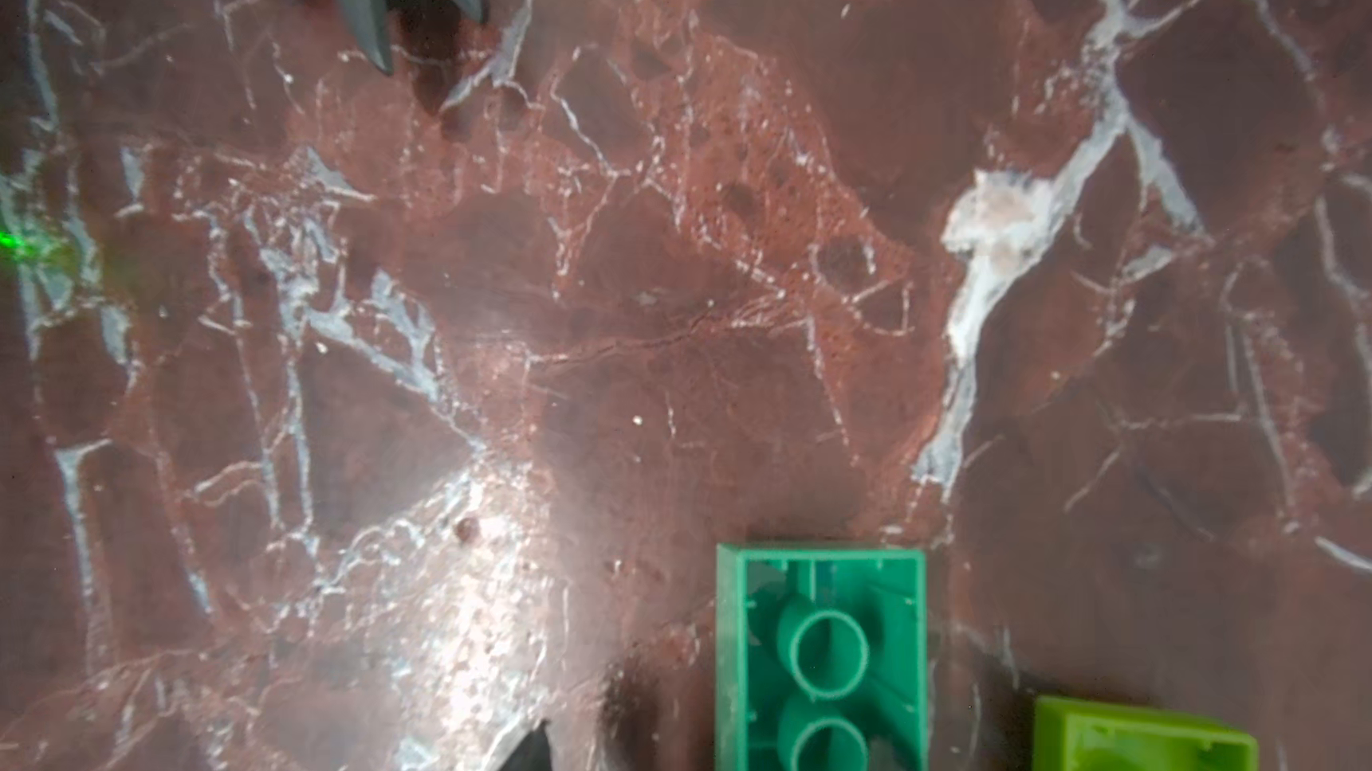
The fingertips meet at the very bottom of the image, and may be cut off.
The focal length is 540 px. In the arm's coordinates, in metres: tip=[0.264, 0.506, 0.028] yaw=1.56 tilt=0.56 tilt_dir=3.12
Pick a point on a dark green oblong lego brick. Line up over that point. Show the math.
Dark green oblong lego brick: at (816, 725)
Going straight down, the gripper lands at: (703, 723)
Offset right in the picture ~ 0.018 m
Offset up in the picture ~ 0.009 m
Picture right, in the arm's axes = (cos(yaw), sin(yaw)) = (cos(1.56), sin(1.56)) = (0.011, 1.000)
Picture up, in the arm's axes = (-sin(yaw), cos(yaw)) = (-1.000, 0.011)
Move = offset right * picture right + offset up * picture up = 0.018 * (0.011, 1.000) + 0.009 * (-1.000, 0.011) = (-0.009, 0.018) m
New position = tip + move = (0.264, 0.506) + (-0.009, 0.018) = (0.255, 0.524) m
Length of the move = sqrt((-0.009)**2 + 0.018**2) = 0.02012 m
Lined up before the move (within 0.02 m)? 0.02012 >= 0.02, so no
